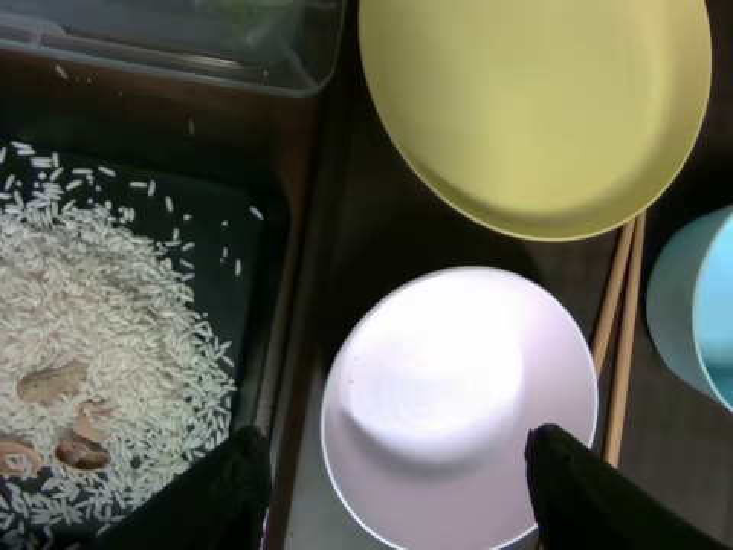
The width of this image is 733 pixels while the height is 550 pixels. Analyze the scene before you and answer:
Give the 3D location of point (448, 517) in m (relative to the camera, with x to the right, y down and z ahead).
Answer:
(0.037, 0.110, 0.223)

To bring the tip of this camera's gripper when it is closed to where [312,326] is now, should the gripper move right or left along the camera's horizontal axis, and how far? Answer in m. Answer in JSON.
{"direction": "left", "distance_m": 0.029}

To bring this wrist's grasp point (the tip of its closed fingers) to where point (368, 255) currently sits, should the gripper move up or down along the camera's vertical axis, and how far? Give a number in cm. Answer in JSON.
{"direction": "up", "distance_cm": 4.3}

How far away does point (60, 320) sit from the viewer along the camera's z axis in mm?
202

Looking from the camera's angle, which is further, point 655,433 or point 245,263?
point 655,433

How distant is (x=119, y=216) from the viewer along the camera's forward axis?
0.21m

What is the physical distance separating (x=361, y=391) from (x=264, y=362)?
46 millimetres

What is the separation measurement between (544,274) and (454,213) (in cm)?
5.9

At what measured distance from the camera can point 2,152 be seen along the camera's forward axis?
203mm

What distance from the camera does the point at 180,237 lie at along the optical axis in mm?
218

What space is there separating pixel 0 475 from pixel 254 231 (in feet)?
0.47

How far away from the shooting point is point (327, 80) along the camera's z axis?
8.77 inches

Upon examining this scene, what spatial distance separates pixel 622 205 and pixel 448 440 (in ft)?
0.48

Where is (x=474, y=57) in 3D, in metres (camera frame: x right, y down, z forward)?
(0.053, -0.106, 0.239)

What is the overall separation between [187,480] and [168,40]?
7.72 inches

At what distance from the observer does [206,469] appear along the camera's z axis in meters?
0.08

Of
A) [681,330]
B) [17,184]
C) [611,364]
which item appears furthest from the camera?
[611,364]

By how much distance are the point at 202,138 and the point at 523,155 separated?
15.2 centimetres

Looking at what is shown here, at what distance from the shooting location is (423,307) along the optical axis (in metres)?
0.23

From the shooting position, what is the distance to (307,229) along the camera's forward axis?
0.23 metres

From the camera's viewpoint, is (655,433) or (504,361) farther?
(655,433)

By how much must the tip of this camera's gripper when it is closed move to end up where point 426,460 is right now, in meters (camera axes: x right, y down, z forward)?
(0.025, 0.057, 0.148)

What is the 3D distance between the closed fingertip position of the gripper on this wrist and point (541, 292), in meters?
0.13

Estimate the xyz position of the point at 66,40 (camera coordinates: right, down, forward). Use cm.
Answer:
(-12.0, -9.4, 20.4)

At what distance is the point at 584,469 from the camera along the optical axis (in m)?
0.07

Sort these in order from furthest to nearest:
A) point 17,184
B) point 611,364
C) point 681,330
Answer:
point 611,364
point 681,330
point 17,184

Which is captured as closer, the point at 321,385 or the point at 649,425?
the point at 321,385
